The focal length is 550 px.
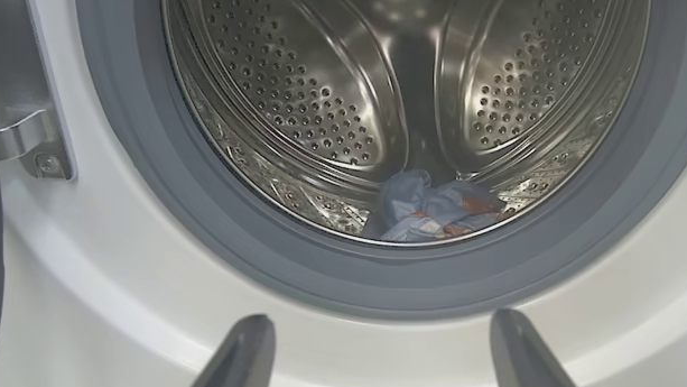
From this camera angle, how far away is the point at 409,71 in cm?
59.4

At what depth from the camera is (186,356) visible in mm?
366

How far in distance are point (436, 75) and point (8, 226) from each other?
0.417 meters

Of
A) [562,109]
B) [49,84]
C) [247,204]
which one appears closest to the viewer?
[49,84]

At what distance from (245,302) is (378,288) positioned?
0.277ft

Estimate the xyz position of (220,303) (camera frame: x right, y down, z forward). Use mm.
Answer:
(-78, 71, 358)

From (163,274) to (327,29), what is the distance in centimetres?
33.5

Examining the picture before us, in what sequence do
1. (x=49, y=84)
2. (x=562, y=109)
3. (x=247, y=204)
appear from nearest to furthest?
(x=49, y=84) → (x=247, y=204) → (x=562, y=109)

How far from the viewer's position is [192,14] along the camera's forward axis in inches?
23.57

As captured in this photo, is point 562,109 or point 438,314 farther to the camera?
point 562,109

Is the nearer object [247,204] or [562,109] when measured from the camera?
[247,204]

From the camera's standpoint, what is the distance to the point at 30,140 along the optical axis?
29.0 cm

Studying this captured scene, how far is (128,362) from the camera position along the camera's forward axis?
36.2 centimetres

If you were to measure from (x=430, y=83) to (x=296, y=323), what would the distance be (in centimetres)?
33.2

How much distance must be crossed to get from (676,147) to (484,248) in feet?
0.420

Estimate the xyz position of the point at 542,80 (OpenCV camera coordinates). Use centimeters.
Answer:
(21.3, -12.0, 58.9)

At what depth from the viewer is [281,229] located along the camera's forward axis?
37.0 cm

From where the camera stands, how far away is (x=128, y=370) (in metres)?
0.366

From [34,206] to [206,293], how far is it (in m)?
0.107

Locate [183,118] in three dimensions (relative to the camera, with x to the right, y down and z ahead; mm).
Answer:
(-93, -42, 335)

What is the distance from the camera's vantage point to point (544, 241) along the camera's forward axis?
1.090 ft

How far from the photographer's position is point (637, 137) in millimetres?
299

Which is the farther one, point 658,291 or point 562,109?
point 562,109
